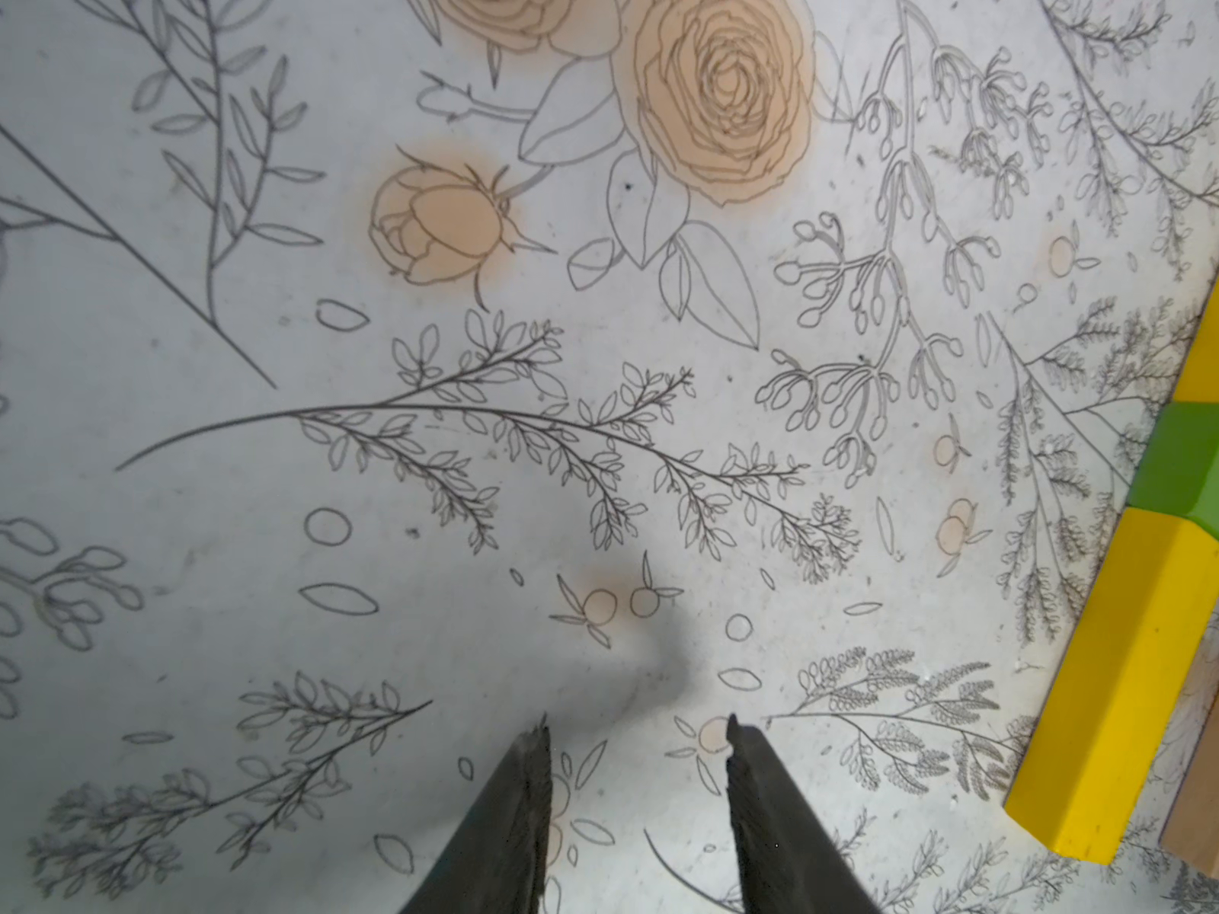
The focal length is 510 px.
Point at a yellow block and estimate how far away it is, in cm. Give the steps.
Location: (1157, 588)
Opposite edges: (1051, 850), (1185, 519)
Size in the image = sqrt((1185 - 1051)**2 + (850 - 519)**2) = 357 px
Actual size ~ 8.9 cm
Depth = focal length * actual size / size in the image = 510 * 8.9 / 357 = 12.7 cm
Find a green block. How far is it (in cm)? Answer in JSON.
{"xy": [1218, 477], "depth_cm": 13.6}
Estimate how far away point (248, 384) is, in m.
0.07
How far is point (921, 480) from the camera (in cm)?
12.1
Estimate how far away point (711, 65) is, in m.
0.09
